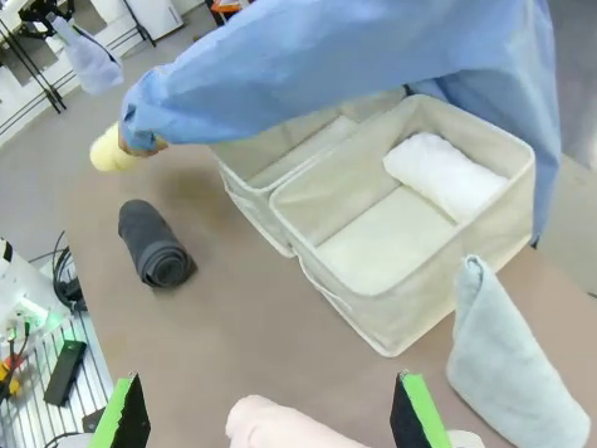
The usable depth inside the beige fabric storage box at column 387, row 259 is 5.3 inches.
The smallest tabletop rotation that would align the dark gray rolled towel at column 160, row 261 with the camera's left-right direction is 55 degrees.
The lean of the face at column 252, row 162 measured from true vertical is 3 degrees.
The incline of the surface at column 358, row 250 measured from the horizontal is 1 degree.
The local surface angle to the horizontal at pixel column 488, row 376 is 78 degrees.
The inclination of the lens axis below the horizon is 47 degrees.
